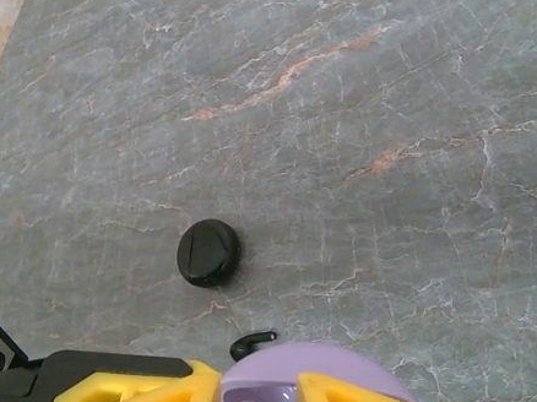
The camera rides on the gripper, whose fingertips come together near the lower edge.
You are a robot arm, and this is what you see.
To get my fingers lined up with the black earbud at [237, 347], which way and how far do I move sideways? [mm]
14 left
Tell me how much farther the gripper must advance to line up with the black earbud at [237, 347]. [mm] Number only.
173
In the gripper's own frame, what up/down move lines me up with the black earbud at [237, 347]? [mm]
141 down
